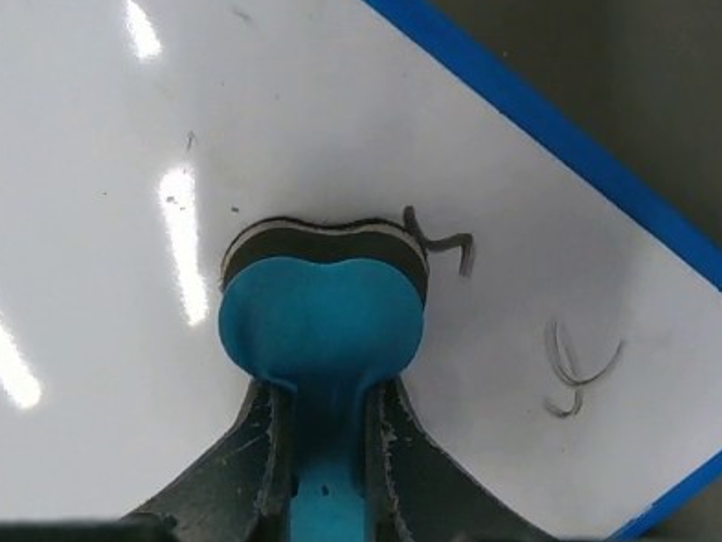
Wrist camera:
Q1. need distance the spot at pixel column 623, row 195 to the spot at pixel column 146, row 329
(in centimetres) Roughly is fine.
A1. 11 centimetres

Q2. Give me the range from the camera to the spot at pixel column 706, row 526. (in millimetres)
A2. 198 millimetres

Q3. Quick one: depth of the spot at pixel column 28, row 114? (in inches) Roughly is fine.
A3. 5 inches

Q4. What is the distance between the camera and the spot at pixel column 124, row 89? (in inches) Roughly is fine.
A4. 5 inches

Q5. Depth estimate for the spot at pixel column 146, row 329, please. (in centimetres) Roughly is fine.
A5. 16 centimetres

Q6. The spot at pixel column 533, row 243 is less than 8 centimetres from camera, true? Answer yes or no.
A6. no

